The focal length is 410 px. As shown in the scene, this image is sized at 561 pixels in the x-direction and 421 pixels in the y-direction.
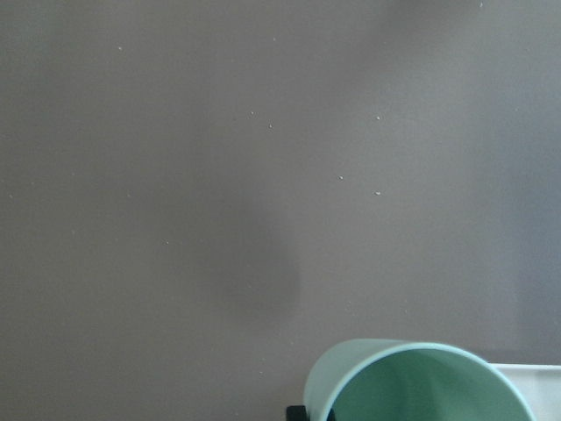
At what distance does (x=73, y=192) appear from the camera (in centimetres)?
28.2

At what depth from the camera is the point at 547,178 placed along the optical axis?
0.34 metres

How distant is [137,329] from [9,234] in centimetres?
10.6

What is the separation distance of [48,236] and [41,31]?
15.1 centimetres

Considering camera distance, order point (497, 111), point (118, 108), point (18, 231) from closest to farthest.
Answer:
point (18, 231), point (118, 108), point (497, 111)

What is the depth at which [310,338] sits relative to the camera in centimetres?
29.0

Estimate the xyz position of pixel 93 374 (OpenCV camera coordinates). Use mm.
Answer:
(-122, 106, 265)

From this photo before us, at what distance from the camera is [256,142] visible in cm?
30.6

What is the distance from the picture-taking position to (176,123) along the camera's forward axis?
11.81 inches

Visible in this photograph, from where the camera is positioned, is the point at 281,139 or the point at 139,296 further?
the point at 281,139

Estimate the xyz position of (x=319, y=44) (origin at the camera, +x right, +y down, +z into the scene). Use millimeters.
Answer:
(31, -135, 327)

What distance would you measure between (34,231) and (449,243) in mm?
300

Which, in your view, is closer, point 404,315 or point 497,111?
point 404,315

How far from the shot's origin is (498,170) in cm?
33.3

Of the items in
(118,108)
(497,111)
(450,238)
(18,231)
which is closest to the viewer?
(18,231)

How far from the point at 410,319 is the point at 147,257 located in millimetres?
195

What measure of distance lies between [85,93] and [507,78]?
340 mm

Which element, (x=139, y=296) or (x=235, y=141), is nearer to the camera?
(x=139, y=296)

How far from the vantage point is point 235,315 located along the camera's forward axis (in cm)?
28.5

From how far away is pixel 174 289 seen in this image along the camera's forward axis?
281mm

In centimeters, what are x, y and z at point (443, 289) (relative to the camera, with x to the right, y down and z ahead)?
(12.3, 5.9, 31.0)

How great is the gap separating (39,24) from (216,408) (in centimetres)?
30.1

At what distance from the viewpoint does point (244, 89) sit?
1.024 ft
